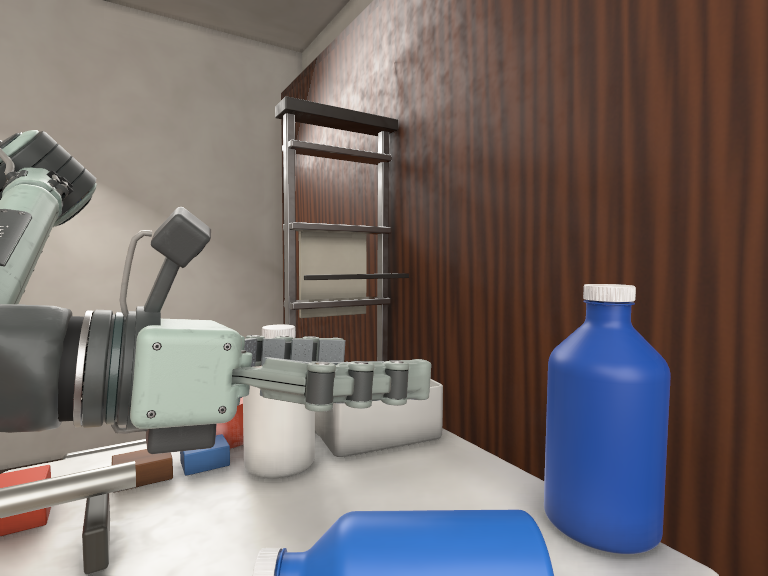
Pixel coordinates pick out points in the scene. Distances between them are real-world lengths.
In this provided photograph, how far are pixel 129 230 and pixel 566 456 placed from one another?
2.809 meters

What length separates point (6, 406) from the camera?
210mm

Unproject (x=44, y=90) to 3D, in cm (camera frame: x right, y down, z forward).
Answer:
(-184.9, -107.5, 237.0)

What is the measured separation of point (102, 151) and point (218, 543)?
9.001 feet

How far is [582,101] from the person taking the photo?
95.3cm

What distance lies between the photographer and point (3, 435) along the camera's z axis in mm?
2366

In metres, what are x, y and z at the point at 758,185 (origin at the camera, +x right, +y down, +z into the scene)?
(0.600, -0.164, 0.697)

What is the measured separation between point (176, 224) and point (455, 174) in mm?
1172

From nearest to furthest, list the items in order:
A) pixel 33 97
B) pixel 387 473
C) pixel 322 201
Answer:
pixel 387 473, pixel 322 201, pixel 33 97

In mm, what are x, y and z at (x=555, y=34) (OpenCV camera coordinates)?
(396, -586, 1006)

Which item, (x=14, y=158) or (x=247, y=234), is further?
(x=247, y=234)

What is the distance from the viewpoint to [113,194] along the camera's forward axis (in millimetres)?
2563

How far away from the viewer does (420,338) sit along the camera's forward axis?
58.77 inches

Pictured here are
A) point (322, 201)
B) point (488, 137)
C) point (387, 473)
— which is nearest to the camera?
point (387, 473)

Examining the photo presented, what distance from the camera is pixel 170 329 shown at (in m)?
0.226

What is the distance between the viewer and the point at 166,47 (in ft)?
8.729

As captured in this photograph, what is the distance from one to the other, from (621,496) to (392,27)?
1643 millimetres

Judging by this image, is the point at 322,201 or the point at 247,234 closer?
the point at 322,201

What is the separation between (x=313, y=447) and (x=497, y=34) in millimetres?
1122

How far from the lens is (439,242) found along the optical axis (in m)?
1.390

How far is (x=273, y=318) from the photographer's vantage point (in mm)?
3110

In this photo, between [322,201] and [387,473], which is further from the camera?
[322,201]

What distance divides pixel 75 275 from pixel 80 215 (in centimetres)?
34.4
